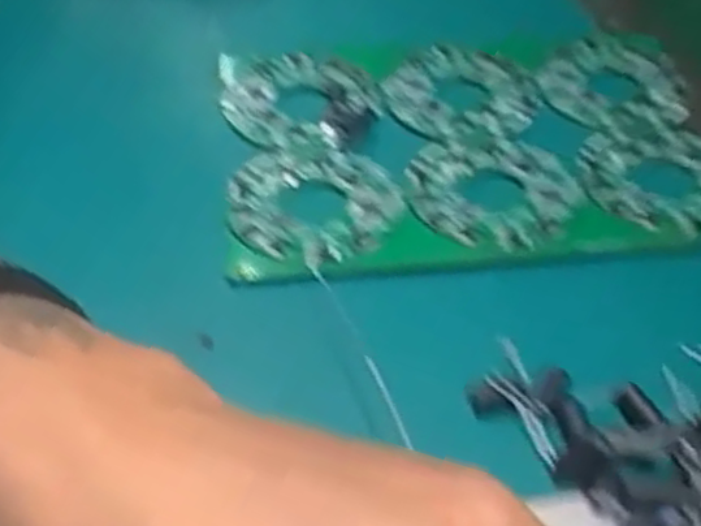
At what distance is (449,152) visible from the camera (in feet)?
1.24

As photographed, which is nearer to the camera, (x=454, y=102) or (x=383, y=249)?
(x=383, y=249)

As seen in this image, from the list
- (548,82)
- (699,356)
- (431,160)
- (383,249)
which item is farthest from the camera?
(548,82)

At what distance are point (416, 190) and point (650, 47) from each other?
6.17 inches

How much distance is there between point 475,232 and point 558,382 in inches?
3.02

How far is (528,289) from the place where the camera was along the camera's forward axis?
325 mm

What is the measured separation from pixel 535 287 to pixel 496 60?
0.14m

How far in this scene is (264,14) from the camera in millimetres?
461

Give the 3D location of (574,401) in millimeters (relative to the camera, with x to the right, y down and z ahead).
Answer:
(70, 43, 280)

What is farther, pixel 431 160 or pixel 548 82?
pixel 548 82

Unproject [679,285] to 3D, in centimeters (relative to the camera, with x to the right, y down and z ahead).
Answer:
(11.8, 0.8, 32.0)

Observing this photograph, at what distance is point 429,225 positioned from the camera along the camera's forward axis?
345mm

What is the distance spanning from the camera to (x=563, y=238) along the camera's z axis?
0.34 meters

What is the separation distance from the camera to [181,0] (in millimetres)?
473

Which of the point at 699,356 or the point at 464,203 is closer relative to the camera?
the point at 699,356

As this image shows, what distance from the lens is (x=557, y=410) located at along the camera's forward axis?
276 mm

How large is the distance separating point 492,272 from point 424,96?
0.11m

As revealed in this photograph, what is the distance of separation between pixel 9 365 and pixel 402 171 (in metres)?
0.20

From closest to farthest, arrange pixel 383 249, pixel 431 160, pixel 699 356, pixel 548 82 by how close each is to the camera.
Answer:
pixel 699 356, pixel 383 249, pixel 431 160, pixel 548 82

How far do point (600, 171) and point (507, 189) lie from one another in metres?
0.04

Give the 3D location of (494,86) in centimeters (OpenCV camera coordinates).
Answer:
(6.7, -8.1, 41.5)

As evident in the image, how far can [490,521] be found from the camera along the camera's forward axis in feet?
0.52

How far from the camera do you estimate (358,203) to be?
35.4 centimetres
